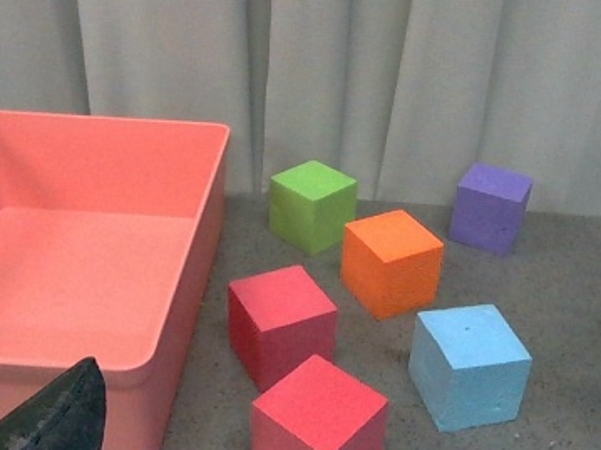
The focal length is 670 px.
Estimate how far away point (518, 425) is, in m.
0.470
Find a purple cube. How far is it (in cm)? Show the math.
Position in the image: (491, 193)
Edges: (478, 247), (499, 168)
Size in the image = sqrt((499 - 478)**2 + (247 - 168)**2) = 82 px
Physical size ~ 8.0 cm
Distance = focal length * physical size / size in the image = 670 * 8.0 / 82 = 65.4 cm
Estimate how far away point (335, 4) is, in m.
0.614
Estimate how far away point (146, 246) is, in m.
0.635
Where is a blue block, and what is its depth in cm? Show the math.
Position in the image: (469, 365)
Edges: (464, 306), (476, 425)
Size in the image = sqrt((476 - 464)**2 + (425 - 306)**2) = 120 px
Physical size ~ 8.2 cm
Distance = focal length * physical size / size in the image = 670 * 8.2 / 120 = 45.8 cm
